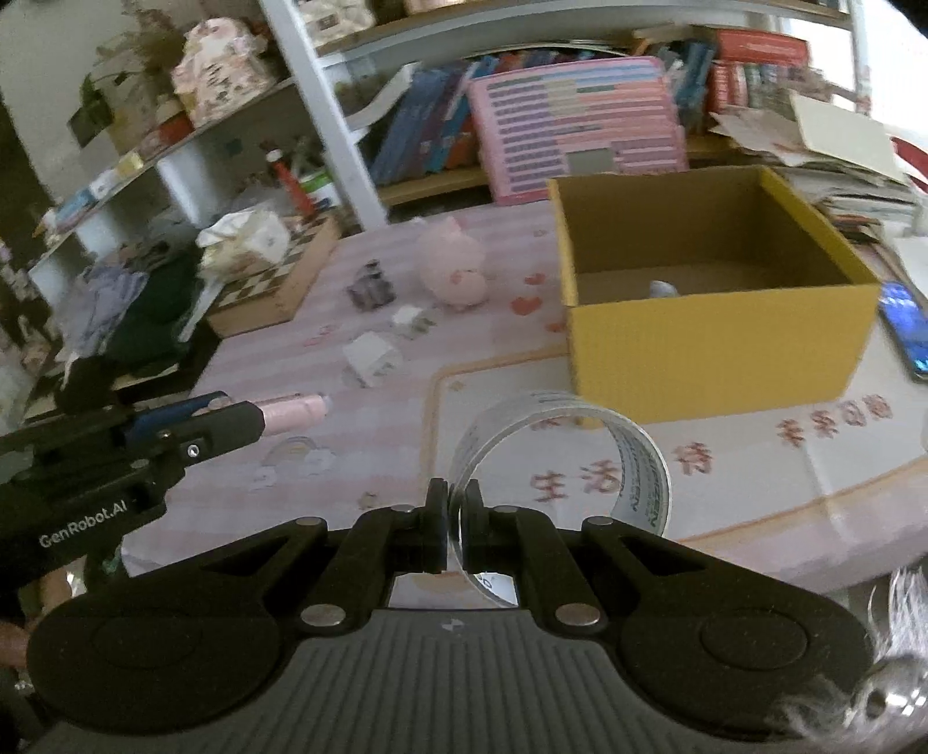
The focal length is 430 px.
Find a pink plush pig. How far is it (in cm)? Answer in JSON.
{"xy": [452, 257], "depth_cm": 43.4}
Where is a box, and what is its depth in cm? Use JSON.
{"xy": [768, 323], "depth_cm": 21.3}
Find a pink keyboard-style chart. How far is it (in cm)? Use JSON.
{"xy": [587, 116], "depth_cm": 53.0}
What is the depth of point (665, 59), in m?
0.479
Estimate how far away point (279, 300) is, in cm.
54.0
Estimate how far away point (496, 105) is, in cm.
54.9
